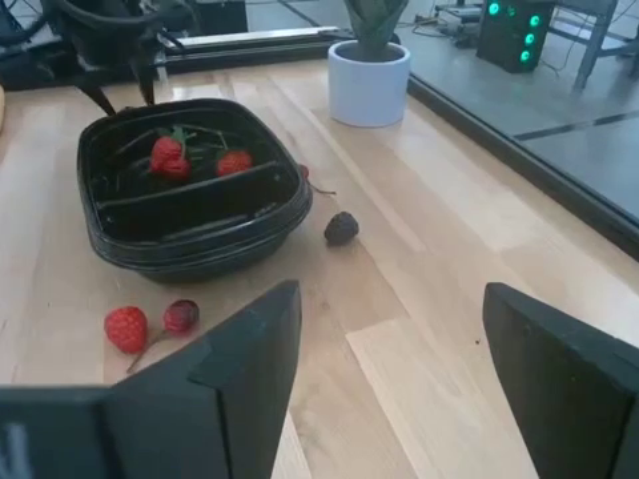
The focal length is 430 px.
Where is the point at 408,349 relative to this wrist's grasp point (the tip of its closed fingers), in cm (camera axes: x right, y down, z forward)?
(3.8, 5.1, 16.1)

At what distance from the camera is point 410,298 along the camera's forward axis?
30.2cm

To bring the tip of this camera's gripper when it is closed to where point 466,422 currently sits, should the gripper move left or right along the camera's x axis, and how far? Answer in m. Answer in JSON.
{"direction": "right", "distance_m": 0.062}

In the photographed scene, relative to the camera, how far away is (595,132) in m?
2.36

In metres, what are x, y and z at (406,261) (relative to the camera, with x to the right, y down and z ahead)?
(0.068, 0.017, 0.332)

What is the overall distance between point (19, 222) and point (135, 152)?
0.11 meters

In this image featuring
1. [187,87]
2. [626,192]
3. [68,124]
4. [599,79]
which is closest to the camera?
[68,124]

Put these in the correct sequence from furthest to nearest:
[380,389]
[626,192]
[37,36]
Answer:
[626,192] → [37,36] → [380,389]

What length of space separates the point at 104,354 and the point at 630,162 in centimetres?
256.0

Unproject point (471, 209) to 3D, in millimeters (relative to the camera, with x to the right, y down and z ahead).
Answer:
(140, -27, 386)

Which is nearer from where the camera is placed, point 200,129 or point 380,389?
point 380,389

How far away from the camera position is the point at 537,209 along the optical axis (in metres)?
0.39

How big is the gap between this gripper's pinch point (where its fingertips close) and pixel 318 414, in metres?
0.15

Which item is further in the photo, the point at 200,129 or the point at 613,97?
the point at 613,97

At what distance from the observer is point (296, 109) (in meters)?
0.56

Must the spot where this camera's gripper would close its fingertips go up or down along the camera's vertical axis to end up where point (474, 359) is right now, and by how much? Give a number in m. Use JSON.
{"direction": "down", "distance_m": 0.057}

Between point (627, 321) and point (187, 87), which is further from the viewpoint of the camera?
point (187, 87)

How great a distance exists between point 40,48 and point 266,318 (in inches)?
16.82

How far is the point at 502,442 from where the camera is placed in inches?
8.69

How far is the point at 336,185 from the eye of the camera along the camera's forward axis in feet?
1.37

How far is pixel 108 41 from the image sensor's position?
38.5cm

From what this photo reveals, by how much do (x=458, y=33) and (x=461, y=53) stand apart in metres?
0.35

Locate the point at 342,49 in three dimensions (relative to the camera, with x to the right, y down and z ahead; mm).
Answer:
(29, -226, 511)

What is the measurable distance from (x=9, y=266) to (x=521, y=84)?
10.718 ft

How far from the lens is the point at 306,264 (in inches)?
13.03

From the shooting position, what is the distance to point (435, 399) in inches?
9.48

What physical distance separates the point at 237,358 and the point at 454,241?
0.31 meters
